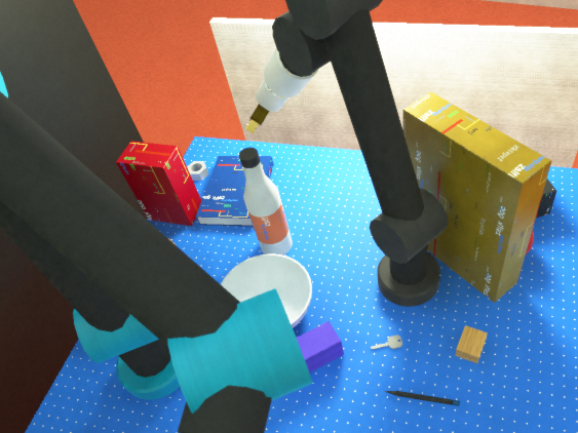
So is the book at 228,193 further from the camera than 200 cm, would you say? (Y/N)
N

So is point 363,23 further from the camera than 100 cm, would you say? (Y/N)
N

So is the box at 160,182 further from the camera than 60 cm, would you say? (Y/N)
Y

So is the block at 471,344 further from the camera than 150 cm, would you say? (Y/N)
N

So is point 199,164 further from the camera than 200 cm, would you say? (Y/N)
N

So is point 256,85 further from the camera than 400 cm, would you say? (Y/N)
N

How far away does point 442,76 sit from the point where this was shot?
123.7 cm

